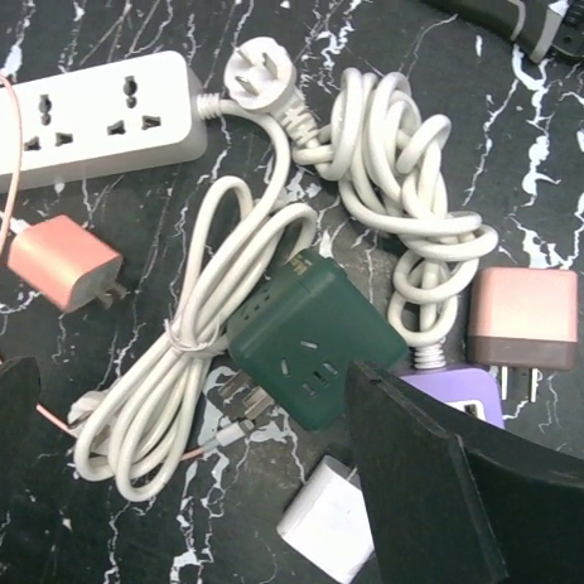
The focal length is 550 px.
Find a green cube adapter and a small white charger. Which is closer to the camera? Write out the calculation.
Green cube adapter: at (314, 337), depth ≈ 22.5 cm
Small white charger: at (327, 517), depth ≈ 25.7 cm
Comparison: 22.5 < 25.7
Answer: green cube adapter
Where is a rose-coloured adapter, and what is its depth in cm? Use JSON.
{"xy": [522, 319], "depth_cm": 23.9}
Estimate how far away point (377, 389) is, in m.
0.120
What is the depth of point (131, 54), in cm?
31.5
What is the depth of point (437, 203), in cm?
24.0
